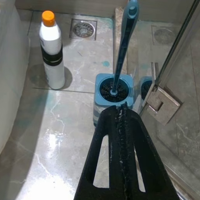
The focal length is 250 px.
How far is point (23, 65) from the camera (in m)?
0.872
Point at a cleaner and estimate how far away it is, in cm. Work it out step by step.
Position in the image: (51, 48)
Opposite edges: (41, 51), (62, 48)
Size in pixels = √((62 - 41)² + (51 - 48)²) = 21 px
Physical size ≈ 5.8 cm
Distance = focal length × physical size / size in pixels = 250 × 5.8 / 21 = 69.0 cm
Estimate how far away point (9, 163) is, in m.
0.732
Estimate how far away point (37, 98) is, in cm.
82.5
